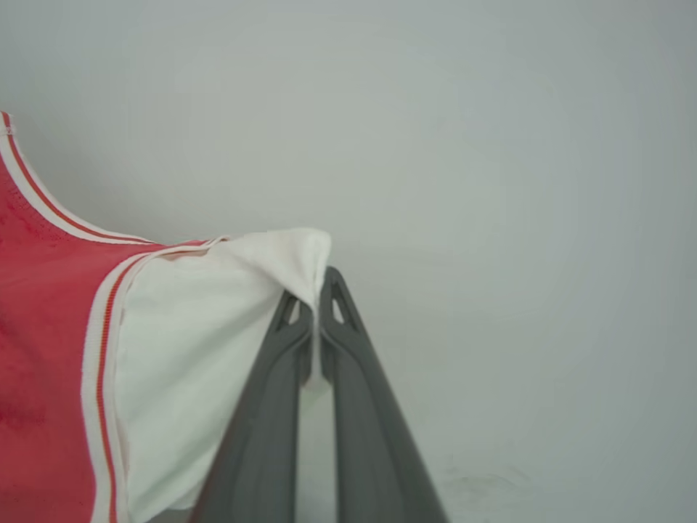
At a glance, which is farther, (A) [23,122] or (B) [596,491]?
(B) [596,491]

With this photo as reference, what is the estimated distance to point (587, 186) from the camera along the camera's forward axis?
287mm

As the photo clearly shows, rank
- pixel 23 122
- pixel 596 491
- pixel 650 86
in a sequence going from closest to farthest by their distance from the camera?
pixel 650 86, pixel 23 122, pixel 596 491

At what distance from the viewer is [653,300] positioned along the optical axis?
32.4cm

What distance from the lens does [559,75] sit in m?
0.262

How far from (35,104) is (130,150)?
0.101 m

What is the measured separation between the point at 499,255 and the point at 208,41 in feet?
0.987

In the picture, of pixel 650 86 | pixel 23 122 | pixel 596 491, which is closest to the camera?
pixel 650 86

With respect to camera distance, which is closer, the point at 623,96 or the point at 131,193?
the point at 623,96

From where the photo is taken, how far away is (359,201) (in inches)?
12.32

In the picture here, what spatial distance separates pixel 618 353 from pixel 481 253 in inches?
6.95

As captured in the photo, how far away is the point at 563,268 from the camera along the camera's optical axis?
323 millimetres

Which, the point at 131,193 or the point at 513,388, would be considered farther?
the point at 513,388

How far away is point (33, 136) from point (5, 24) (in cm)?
9.6

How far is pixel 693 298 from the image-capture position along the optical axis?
0.319m

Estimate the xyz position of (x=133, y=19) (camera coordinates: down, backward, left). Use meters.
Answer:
(-0.194, -0.258, 0.172)

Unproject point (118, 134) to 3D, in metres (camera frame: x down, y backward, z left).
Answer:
(-0.117, -0.299, 0.211)

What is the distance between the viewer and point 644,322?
340 mm

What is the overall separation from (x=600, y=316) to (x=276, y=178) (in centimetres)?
32.1

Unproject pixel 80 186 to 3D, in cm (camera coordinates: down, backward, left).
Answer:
(-7.6, -32.4, 27.0)

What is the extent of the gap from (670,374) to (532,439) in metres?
0.154

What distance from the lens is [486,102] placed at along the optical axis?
0.274 meters

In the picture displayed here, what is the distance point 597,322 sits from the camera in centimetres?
34.6
